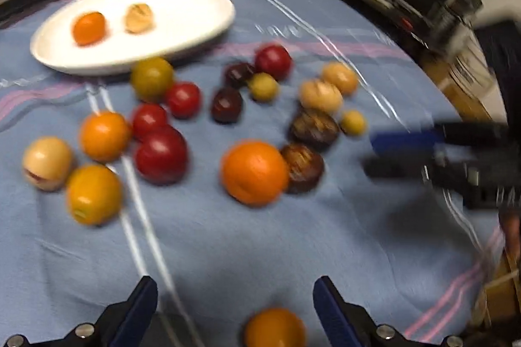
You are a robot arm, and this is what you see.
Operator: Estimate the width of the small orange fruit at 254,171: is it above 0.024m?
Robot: yep
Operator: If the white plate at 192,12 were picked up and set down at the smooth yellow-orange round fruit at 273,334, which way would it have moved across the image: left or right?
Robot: right
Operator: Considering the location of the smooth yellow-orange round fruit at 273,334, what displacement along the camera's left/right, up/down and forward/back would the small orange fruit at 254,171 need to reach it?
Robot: right by 0.008m; down by 0.090m; back by 0.030m
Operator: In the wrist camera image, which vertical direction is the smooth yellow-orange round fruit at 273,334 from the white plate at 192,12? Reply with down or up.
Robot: down
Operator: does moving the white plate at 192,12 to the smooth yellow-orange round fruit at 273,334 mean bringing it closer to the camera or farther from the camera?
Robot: closer
